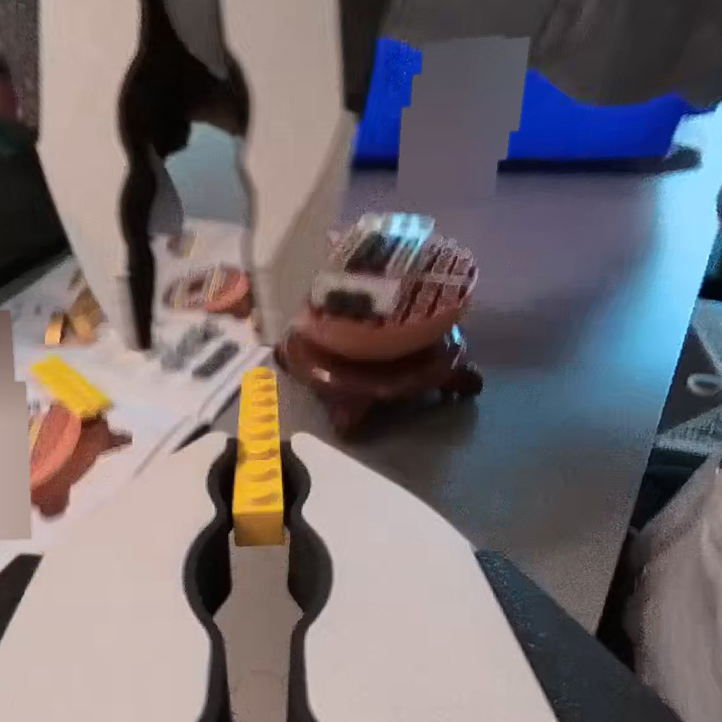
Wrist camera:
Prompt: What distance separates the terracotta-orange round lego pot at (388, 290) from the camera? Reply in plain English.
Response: Maybe 26.3 cm.

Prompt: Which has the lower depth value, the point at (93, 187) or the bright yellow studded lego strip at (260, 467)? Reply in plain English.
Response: The bright yellow studded lego strip at (260, 467) sits closer.

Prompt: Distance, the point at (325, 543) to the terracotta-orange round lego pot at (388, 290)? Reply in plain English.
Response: I get 17.7 cm.

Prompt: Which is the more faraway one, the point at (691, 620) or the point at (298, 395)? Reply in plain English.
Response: I'd go with the point at (298, 395).

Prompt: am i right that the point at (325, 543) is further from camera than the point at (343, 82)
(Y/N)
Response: N

